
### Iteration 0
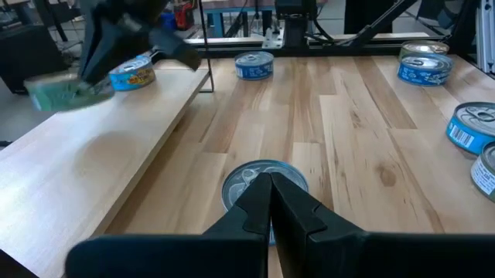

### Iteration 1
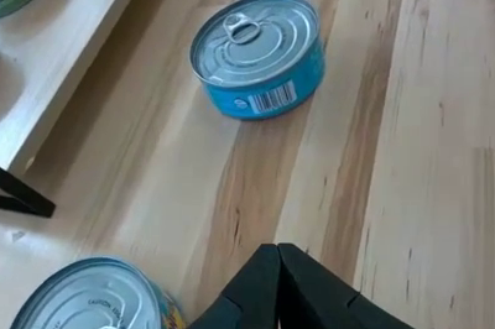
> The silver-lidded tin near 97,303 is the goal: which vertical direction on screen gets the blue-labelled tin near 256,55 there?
down
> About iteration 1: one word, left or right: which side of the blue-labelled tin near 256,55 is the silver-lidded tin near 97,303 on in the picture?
left
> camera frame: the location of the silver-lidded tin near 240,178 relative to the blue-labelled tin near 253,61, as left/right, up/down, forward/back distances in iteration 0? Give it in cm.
1.8 left / 20.5 down / 26.8 back
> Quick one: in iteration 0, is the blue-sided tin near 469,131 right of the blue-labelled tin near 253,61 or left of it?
right
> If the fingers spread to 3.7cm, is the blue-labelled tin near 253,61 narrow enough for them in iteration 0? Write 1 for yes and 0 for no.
0
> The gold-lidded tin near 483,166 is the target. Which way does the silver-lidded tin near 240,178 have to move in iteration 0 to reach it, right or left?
right
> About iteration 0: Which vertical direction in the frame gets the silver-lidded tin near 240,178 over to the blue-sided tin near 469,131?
up
